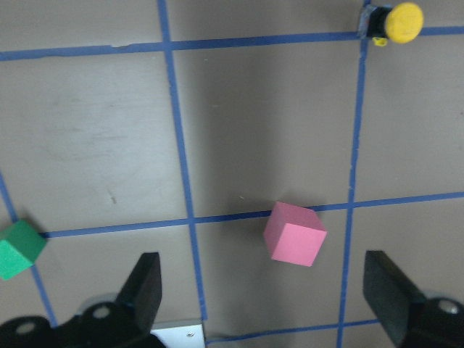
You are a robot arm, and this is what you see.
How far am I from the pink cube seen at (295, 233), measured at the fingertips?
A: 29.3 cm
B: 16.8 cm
A
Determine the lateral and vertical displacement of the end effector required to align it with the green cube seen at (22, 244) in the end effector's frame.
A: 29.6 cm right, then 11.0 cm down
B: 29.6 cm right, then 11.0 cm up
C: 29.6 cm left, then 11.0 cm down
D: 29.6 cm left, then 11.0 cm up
C
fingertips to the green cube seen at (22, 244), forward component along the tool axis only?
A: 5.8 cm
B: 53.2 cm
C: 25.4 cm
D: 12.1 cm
C
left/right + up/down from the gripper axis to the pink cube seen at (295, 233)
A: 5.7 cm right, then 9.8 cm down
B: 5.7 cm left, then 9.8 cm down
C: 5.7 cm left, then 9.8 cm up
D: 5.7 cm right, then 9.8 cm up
A
